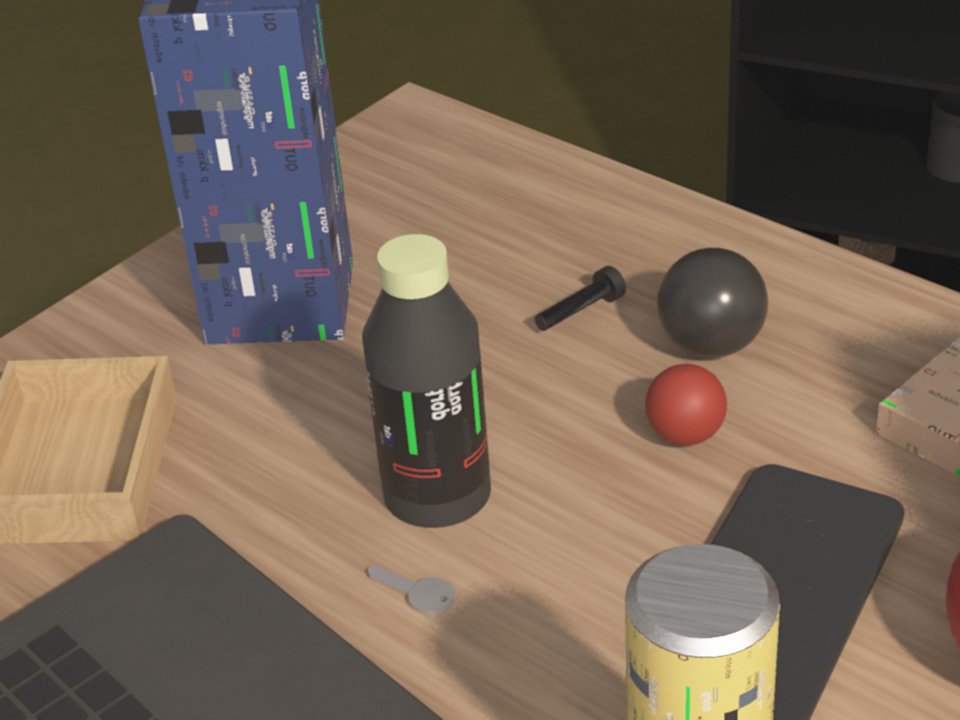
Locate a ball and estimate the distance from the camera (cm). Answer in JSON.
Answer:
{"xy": [686, 404], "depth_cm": 84.6}

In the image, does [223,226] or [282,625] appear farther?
[223,226]

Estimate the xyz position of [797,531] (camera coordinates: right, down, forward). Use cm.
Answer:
(14.4, 7.8, 81.0)

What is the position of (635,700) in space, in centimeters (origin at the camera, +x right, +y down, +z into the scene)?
(5.5, 12.1, 63.2)

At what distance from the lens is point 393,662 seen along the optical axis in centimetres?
77.5

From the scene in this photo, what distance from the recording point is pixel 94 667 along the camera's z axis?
2.514ft

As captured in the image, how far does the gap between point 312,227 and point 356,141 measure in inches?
8.47

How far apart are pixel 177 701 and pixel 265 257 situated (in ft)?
0.861

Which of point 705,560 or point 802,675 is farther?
point 802,675

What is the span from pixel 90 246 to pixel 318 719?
180.7 centimetres

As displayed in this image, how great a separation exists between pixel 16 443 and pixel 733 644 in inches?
17.51

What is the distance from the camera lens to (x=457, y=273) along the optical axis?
997 millimetres

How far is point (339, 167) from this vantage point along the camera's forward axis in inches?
37.99

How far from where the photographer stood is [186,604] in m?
0.793

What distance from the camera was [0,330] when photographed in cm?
231.6

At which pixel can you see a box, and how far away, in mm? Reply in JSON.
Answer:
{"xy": [253, 165], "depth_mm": 888}

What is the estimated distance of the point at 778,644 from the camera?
29.84 inches

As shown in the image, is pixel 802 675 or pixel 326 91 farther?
pixel 326 91

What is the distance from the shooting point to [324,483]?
868 mm
